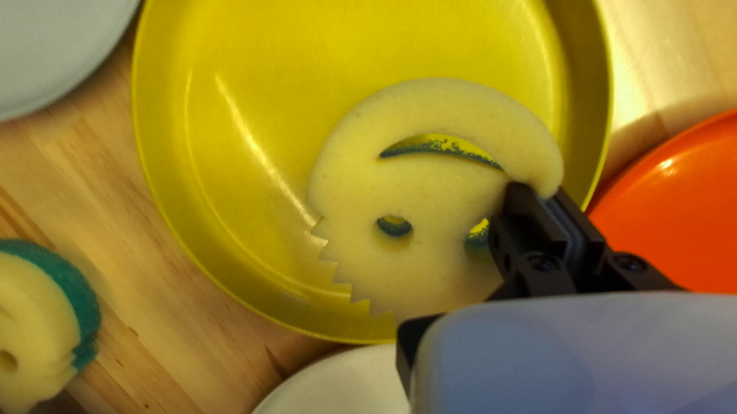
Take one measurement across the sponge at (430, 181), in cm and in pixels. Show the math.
Actual size ≈ 9.7 cm
Endpoints: (360, 298), (488, 87)
Size in the image = √((488 - 360)² + (298 - 87)²) = 247 px
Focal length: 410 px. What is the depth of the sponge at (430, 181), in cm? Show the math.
Depth = focal length · actual size / size in the image = 410 · 9.7 / 247 = 16.1 cm
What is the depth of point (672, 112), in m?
0.235
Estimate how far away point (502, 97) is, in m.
0.133
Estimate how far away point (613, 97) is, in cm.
21.0
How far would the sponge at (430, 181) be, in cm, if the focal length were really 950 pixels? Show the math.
Depth = focal length · actual size / size in the image = 950 · 9.7 / 247 = 37.3 cm
